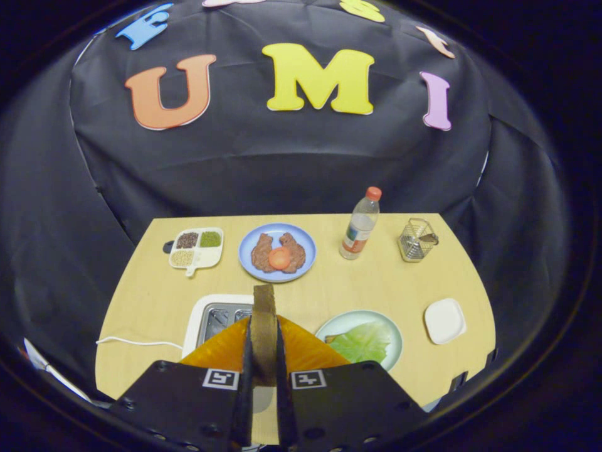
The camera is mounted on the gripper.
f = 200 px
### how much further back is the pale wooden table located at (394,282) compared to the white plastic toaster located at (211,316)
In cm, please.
24.3

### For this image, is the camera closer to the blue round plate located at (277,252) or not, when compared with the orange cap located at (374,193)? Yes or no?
No

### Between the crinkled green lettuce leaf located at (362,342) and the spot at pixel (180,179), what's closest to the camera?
crinkled green lettuce leaf located at (362,342)

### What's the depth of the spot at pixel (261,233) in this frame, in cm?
55.5

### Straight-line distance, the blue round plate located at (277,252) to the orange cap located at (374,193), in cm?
28.0

